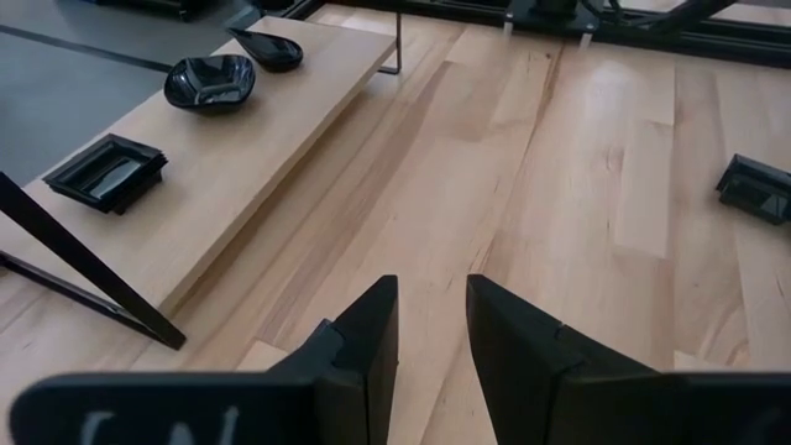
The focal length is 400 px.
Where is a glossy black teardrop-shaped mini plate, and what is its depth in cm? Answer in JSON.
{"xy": [210, 82], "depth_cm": 38.7}
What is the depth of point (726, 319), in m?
0.288
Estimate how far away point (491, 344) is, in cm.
8.4
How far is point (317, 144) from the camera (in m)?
0.430
